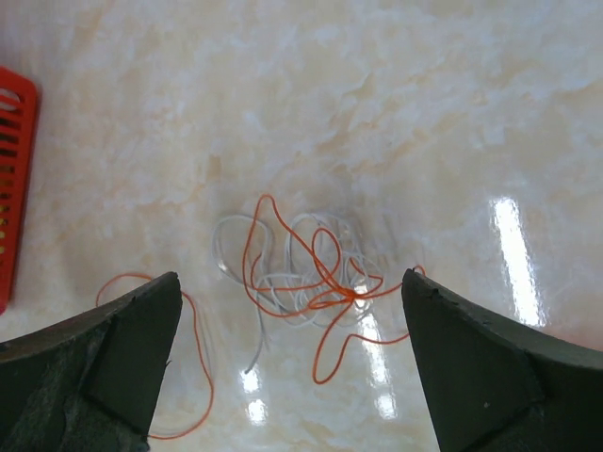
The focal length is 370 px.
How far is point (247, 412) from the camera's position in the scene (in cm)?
31.8

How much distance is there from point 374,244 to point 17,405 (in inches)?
9.61

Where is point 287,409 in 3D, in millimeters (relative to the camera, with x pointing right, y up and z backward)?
(-11, -150, -306)

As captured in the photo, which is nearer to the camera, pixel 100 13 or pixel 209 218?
pixel 209 218

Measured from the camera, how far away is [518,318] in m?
0.251

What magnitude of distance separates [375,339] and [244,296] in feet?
0.375

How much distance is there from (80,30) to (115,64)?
0.061 m

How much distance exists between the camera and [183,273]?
1.102ft

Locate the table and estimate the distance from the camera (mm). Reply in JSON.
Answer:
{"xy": [424, 113], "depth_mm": 269}

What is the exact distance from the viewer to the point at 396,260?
27.6cm

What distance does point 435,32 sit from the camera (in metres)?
0.265

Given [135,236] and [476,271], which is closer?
[476,271]

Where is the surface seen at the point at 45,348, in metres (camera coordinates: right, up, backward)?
(-0.051, -0.024, -0.073)

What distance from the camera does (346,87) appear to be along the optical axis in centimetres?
28.6

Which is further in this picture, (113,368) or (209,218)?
(209,218)

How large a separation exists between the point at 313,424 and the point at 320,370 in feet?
0.150

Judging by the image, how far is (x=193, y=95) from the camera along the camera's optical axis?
1.083ft

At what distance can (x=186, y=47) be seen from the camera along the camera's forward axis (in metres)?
0.332
